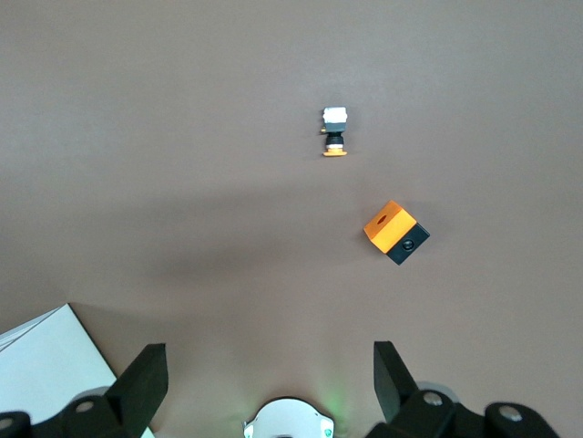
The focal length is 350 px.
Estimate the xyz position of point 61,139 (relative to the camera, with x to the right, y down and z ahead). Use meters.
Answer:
(-0.401, -0.140, 0.604)

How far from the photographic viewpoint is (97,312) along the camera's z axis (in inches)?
26.99

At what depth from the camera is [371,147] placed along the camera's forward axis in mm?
594

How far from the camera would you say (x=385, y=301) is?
0.665 m

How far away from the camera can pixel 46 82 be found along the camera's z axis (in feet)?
1.906

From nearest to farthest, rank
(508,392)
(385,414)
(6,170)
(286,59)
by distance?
(385,414), (286,59), (6,170), (508,392)

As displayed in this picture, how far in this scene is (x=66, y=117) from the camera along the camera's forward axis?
1.949 feet

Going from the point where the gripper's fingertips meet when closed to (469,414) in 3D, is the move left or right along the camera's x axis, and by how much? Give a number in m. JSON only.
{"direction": "right", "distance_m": 0.064}

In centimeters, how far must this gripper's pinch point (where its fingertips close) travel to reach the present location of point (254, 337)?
55.8

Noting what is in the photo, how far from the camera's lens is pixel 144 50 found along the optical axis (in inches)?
22.23

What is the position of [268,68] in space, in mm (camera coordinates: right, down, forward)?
(-41, -244, 567)

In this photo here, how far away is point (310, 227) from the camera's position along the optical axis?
63.2 cm

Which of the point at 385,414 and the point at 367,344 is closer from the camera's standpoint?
the point at 385,414

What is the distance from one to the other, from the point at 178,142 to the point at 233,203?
14.0 cm

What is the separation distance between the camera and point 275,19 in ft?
1.799

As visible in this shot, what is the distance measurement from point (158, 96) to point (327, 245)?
38.5cm

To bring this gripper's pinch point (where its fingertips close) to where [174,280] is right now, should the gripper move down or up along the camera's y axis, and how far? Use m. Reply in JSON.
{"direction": "down", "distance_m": 0.054}

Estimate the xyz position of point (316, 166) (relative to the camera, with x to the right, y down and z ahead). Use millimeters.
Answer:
(39, -92, 605)

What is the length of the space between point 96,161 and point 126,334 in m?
0.341

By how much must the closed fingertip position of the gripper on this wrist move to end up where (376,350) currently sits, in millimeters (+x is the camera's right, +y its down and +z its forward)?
(51, 3, 5)

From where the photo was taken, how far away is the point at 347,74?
1.857ft

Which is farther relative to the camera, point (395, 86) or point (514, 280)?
point (514, 280)

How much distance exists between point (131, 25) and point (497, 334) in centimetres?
85.0

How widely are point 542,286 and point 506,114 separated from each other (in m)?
0.327

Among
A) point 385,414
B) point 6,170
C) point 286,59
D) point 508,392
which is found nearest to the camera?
point 385,414

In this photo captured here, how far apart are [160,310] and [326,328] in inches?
12.72
